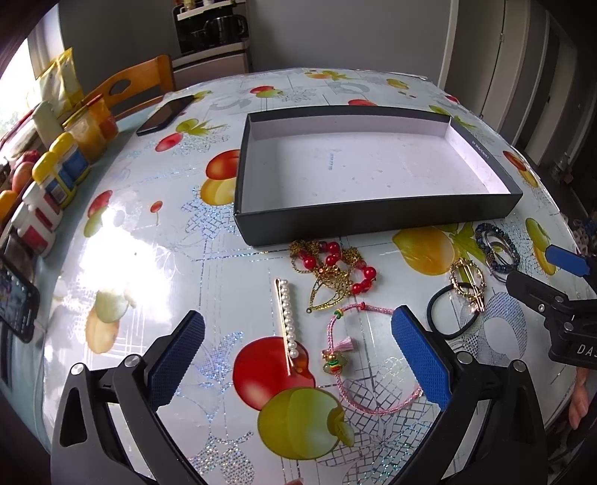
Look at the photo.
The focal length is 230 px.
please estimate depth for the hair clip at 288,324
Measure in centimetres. 14.5 cm
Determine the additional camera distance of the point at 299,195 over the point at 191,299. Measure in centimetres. 4.9 cm
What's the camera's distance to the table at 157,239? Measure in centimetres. 19.3 cm
